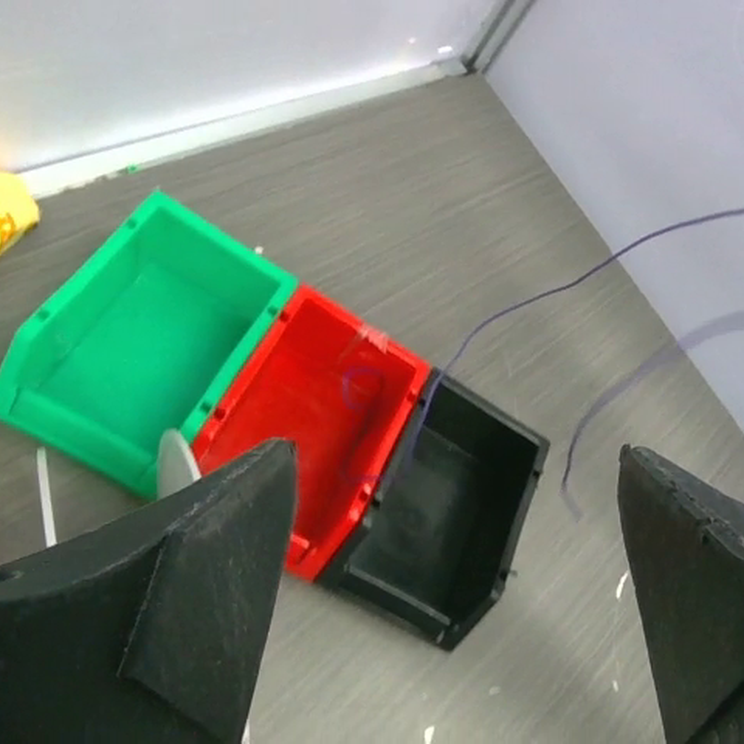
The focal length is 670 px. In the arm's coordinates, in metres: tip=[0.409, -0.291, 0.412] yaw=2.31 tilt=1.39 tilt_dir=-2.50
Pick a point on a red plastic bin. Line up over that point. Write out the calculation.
Red plastic bin: pixel (327, 386)
Where the gripper would land: (202, 642)
Gap right in the image ~ 0.065 m
Gap up in the image ~ 0.207 m
Image right, in the arm's axes = (cos(yaw), sin(yaw)) = (cos(2.31), sin(2.31)) = (-0.674, 0.739)
Image up, in the arm's axes = (-sin(yaw), cos(yaw)) = (-0.739, -0.674)
Move = gap right * image right + gap up * image up = 0.065 * (-0.674, 0.739) + 0.207 * (-0.739, -0.674) = (-0.197, -0.091) m
Target = tip + move = (0.409, -0.291) + (-0.197, -0.091) = (0.212, -0.382) m
Length of the move = sqrt((-0.197)**2 + (-0.091)**2) = 0.217 m
Lined up already (within 0.02 m)? 0.217 >= 0.02, so no
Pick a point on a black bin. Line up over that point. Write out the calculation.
Black bin: pixel (423, 561)
Where the gripper would land: (202, 642)
Gap right in the image ~ 0.163 m
Gap up in the image ~ 0.072 m
Image right, in the arm's axes = (cos(yaw), sin(yaw)) = (cos(2.31), sin(2.31)) = (-0.674, 0.739)
Image up, in the arm's axes = (-sin(yaw), cos(yaw)) = (-0.739, -0.674)
Move = gap right * image right + gap up * image up = 0.163 * (-0.674, 0.739) + 0.072 * (-0.739, -0.674) = (-0.163, 0.072) m
Target = tip + move = (0.409, -0.291) + (-0.163, 0.072) = (0.246, -0.219) m
Length of the move = sqrt((-0.163)**2 + 0.072**2) = 0.178 m
Lined up already (within 0.02 m)? 0.178 >= 0.02, so no
